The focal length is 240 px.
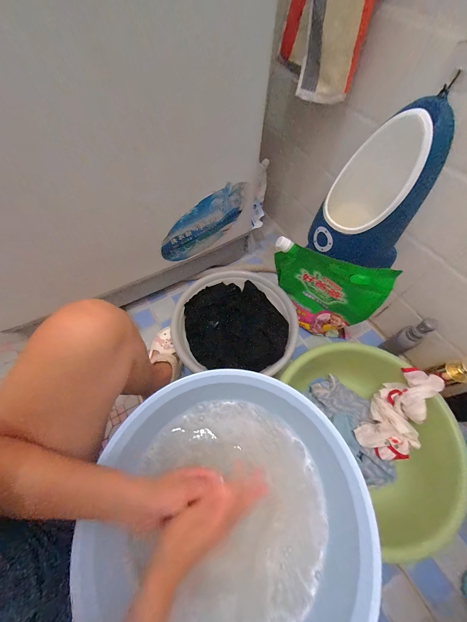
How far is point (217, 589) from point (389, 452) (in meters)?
0.455

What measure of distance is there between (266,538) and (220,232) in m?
0.710

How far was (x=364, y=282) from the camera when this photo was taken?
0.545m

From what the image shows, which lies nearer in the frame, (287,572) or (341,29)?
(287,572)

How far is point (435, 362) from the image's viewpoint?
2.256ft

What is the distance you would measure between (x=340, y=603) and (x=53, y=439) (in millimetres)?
433

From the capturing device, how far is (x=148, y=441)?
43.7cm

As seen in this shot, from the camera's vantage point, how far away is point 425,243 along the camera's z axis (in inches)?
23.46

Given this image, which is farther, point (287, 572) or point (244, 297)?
point (244, 297)

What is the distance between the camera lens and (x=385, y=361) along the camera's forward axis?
0.653 metres

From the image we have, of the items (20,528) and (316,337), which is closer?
(20,528)

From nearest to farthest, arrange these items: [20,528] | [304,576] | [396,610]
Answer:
[20,528] → [304,576] → [396,610]

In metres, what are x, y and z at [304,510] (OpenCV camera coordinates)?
(0.116, 0.328, 0.400)

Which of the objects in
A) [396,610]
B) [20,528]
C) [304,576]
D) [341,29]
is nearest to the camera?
[20,528]

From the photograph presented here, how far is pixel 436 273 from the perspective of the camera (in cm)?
62.1

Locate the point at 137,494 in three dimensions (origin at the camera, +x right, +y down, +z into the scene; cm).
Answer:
(-11.8, 22.4, 29.8)

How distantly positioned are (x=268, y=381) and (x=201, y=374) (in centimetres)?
11.6

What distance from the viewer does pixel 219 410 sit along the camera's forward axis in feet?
1.551

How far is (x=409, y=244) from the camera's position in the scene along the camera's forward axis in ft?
2.016

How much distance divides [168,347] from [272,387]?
378mm

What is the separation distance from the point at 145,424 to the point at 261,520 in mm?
253

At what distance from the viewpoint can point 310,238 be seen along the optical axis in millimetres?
720

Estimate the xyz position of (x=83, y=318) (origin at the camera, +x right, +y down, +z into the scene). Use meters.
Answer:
(-0.194, 0.009, 0.314)
